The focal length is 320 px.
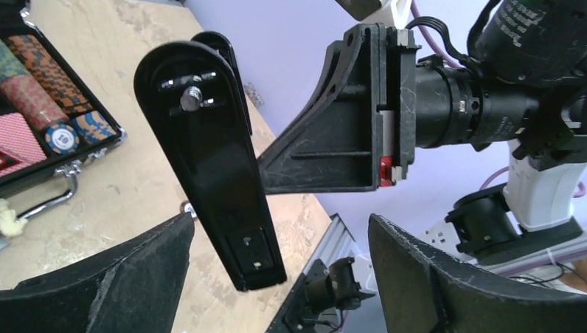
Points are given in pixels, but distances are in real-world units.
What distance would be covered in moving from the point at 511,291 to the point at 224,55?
11.2cm

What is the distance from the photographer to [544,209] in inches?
14.67

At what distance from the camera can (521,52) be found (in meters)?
0.185

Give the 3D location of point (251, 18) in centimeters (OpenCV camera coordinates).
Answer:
(-10.9, -38.9, 83.3)

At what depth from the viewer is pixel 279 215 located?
731 millimetres

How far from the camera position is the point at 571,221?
0.391 metres

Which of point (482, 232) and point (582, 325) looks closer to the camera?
point (582, 325)

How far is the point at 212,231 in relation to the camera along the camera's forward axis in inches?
6.36

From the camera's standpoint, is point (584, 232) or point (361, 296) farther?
point (584, 232)

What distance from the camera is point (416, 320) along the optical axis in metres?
0.090

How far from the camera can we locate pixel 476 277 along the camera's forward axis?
76 mm

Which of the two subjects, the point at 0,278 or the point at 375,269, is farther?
the point at 0,278

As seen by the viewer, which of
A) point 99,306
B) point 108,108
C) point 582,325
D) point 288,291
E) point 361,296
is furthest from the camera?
point 288,291

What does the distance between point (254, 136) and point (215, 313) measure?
0.438m

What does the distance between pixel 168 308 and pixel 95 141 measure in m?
0.401

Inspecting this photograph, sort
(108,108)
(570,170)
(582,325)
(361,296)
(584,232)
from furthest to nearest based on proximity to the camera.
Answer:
(584,232) → (361,296) → (108,108) → (570,170) → (582,325)

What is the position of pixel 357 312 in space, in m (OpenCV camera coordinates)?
(0.156, 0.357, 0.766)

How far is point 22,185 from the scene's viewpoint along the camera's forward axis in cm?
35.7

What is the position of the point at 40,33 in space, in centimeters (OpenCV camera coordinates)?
(-36.2, -19.0, 45.5)

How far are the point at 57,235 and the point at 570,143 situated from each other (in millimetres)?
519

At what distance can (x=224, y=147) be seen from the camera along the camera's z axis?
0.438 feet

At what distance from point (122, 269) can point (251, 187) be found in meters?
0.071

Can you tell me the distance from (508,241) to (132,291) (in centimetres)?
47.6
